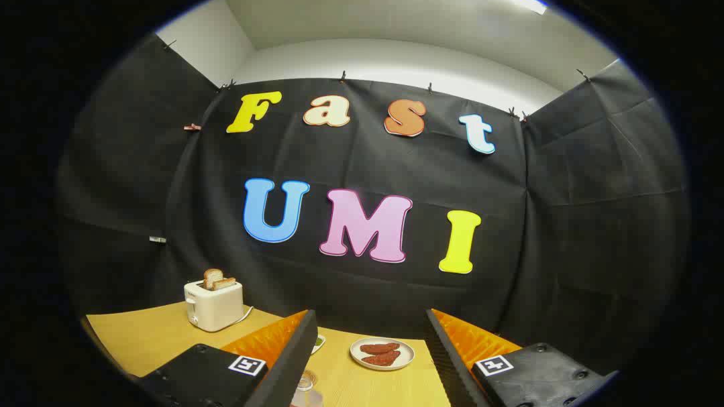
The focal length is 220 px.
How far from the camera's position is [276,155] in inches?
37.10

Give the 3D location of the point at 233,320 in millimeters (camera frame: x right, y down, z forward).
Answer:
(-438, 429, 536)

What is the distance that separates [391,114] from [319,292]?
95.2 centimetres

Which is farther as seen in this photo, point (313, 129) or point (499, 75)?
point (499, 75)

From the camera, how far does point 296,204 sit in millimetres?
877

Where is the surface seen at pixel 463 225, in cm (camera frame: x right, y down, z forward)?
(40.5, 9.6, 81.2)

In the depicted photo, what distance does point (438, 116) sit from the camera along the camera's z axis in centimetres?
95.0

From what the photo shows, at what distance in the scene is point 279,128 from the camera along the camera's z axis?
3.221 ft

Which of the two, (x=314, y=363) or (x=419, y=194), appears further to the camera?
(x=419, y=194)

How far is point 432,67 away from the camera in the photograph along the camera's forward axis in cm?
109.4

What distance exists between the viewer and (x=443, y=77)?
1.067m

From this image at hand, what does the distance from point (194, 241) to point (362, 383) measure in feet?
3.488

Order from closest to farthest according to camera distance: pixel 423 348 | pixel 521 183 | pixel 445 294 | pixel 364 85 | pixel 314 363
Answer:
pixel 314 363 → pixel 423 348 → pixel 445 294 → pixel 521 183 → pixel 364 85

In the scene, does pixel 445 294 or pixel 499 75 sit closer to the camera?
pixel 445 294

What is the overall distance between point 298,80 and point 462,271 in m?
1.419

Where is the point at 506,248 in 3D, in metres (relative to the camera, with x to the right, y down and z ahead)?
(0.615, 0.208, 0.775)

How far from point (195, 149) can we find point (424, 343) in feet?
5.258

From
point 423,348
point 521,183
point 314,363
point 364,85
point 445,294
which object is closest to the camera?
point 314,363

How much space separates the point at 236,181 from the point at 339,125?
568 mm

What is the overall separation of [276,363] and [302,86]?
133.0 cm

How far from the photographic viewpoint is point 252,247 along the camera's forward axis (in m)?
0.850

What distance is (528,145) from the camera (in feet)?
2.887

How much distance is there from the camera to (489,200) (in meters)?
0.832
